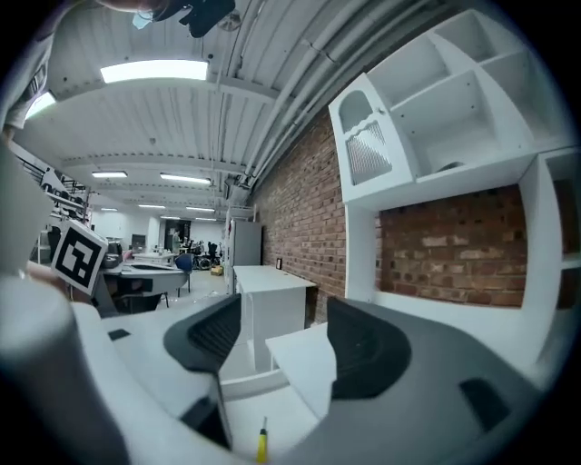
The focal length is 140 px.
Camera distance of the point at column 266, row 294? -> Approximately 0.97 m.
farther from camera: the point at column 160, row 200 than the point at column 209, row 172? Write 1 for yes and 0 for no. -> 1
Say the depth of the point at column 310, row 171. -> Approximately 1.35 m.
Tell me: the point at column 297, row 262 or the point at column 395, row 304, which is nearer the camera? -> The point at column 395, row 304.
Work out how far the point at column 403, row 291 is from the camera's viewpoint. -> Approximately 0.54 m.
